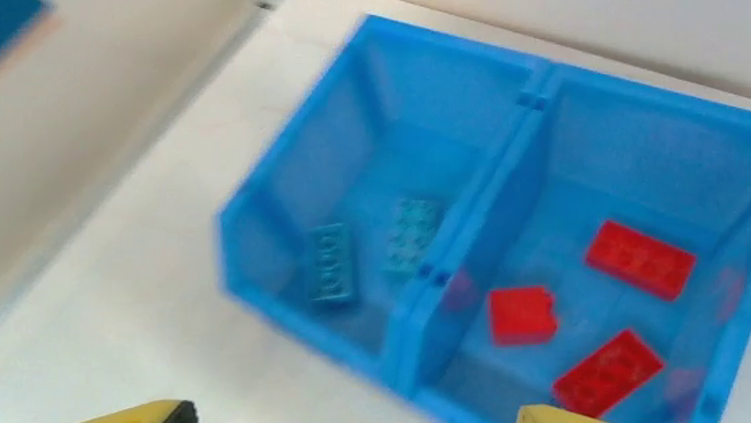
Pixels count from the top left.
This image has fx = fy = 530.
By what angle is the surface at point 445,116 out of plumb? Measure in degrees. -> 2 degrees.
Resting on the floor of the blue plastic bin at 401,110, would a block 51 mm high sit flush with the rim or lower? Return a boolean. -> True
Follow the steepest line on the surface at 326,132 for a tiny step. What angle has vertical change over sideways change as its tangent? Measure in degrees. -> 88 degrees.
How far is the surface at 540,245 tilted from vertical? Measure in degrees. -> 89 degrees.
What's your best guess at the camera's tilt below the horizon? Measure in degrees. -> 59 degrees.
